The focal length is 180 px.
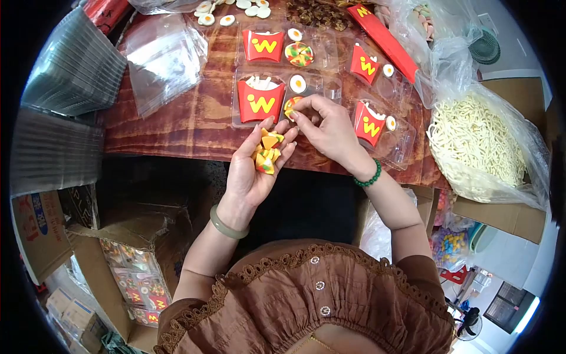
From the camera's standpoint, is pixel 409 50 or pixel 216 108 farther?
pixel 409 50

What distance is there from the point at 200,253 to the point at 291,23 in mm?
487

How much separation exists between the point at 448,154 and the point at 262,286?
60.5 centimetres

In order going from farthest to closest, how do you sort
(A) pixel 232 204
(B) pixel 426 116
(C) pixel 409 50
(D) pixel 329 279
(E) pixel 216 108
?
1. (B) pixel 426 116
2. (C) pixel 409 50
3. (E) pixel 216 108
4. (A) pixel 232 204
5. (D) pixel 329 279

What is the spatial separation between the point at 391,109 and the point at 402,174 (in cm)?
16.4

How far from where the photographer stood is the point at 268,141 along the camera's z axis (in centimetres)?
26.9

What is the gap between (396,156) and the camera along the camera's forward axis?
0.368 metres

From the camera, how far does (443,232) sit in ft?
3.385

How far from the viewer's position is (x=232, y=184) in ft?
0.801

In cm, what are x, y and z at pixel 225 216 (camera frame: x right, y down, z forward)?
(-9.5, 5.4, 26.1)

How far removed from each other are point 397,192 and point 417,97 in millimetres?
340

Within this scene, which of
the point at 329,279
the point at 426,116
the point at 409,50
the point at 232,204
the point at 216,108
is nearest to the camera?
the point at 329,279

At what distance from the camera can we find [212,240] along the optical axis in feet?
0.893

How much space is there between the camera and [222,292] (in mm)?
161

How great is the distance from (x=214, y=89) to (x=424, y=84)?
1.862ft

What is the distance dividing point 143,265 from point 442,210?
1741 mm

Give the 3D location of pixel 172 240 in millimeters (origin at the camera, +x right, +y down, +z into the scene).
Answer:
(-276, 142, 351)

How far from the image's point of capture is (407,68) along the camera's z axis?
1.069 ft

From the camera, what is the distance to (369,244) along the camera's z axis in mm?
647

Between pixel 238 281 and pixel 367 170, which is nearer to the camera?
pixel 238 281

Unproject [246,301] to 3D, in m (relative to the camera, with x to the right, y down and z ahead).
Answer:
(-0.047, 0.139, 0.170)

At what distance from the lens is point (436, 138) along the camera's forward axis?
1.306 feet

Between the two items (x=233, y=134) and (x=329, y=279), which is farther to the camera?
(x=233, y=134)
